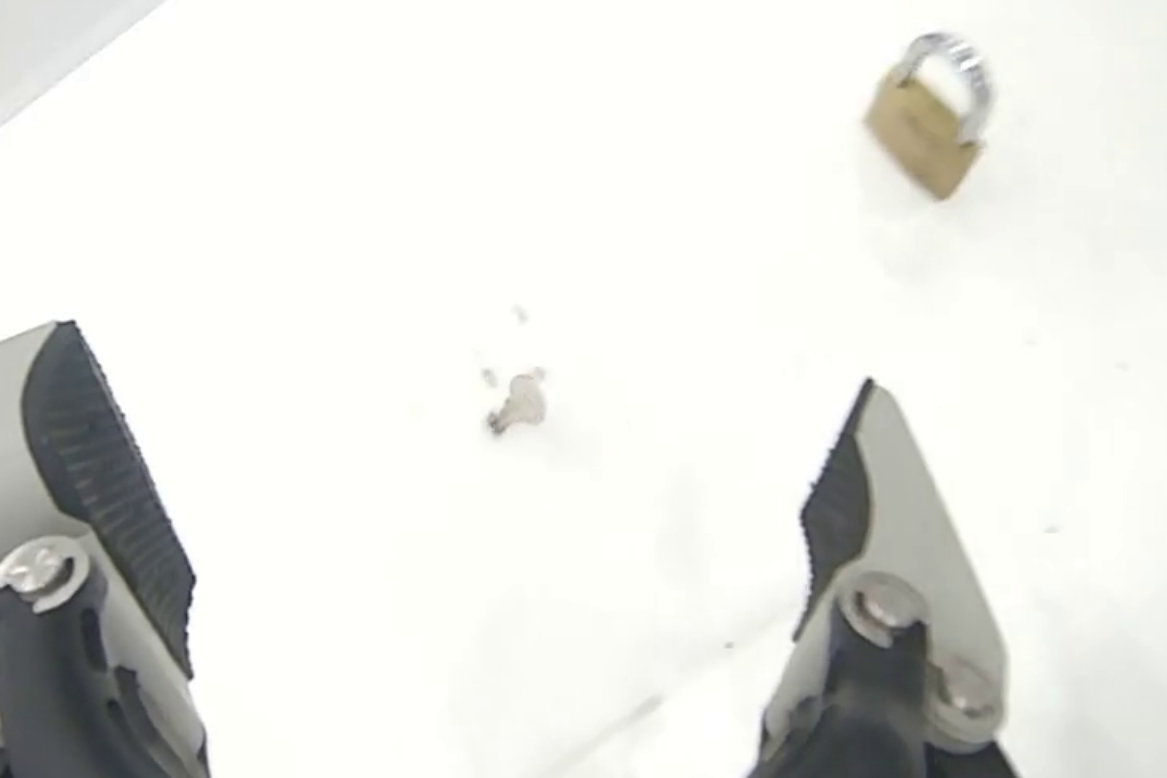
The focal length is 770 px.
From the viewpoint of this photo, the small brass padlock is 0.269 m away.
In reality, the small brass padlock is 0.041 m wide.
